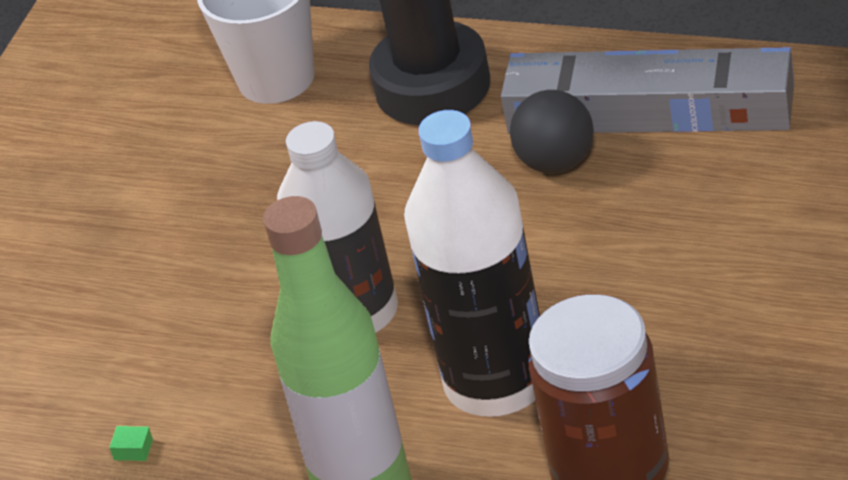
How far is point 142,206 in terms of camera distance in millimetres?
1871

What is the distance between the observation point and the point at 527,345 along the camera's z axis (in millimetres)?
1644

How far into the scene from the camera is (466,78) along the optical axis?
186.5 cm

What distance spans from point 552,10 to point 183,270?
1.583 m

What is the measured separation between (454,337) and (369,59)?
33.3 centimetres

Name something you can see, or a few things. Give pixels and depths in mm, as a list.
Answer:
- ball [551,131]: 1786 mm
- block [131,443]: 1688 mm

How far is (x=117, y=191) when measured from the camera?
188.8 cm

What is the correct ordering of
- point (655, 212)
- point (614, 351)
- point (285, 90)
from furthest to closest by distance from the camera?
1. point (285, 90)
2. point (655, 212)
3. point (614, 351)

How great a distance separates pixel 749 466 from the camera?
1.606 metres

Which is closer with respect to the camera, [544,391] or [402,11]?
[544,391]

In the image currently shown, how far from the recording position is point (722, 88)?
1807 millimetres

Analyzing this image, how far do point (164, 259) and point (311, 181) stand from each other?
0.200 m

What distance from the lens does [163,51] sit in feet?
6.549

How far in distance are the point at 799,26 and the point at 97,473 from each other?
1.725 m

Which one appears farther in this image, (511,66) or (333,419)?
(511,66)

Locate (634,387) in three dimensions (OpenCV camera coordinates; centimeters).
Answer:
(12.0, 8.4, 153.6)

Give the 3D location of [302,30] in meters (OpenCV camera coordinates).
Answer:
(-0.086, -0.148, 1.897)

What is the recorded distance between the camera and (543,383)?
1.546 meters
